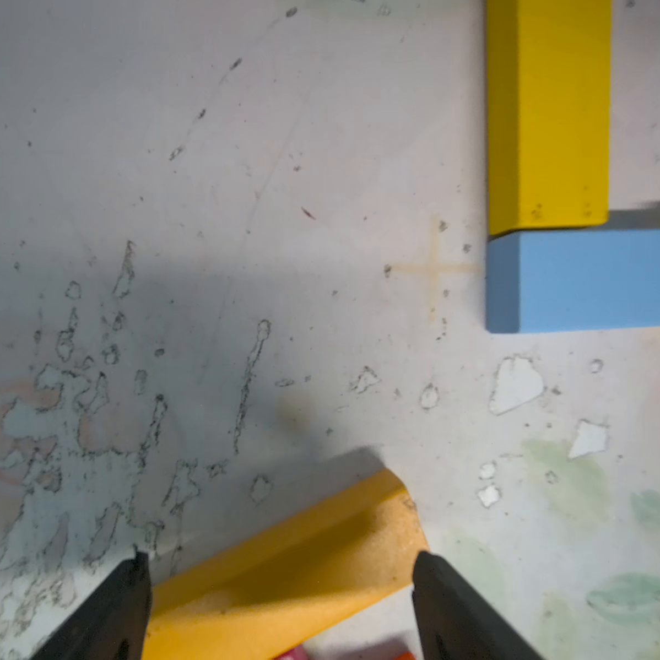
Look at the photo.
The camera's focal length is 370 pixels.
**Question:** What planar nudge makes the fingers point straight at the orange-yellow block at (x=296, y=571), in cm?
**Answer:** right by 0.4 cm / down by 1.9 cm

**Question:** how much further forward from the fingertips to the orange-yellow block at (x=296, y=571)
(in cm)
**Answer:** approximately 1.0 cm

